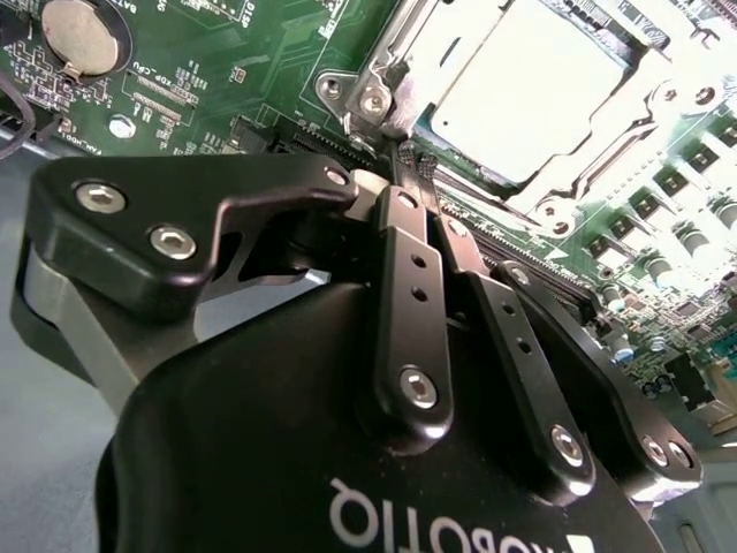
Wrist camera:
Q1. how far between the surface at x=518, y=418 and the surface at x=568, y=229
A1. ~10.6cm

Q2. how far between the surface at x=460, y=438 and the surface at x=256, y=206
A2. ~6.1cm

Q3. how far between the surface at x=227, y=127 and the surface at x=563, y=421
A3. ~12.6cm

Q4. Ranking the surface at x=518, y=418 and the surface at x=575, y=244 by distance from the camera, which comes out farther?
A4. the surface at x=575, y=244

